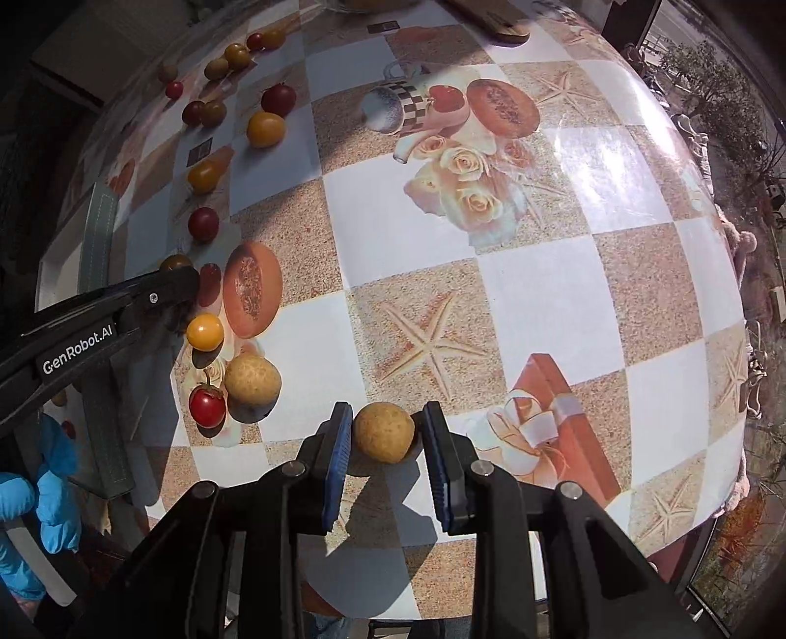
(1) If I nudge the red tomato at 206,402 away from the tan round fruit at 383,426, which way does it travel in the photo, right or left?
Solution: left
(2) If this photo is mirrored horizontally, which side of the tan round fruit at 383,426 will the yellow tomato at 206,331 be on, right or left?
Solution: right
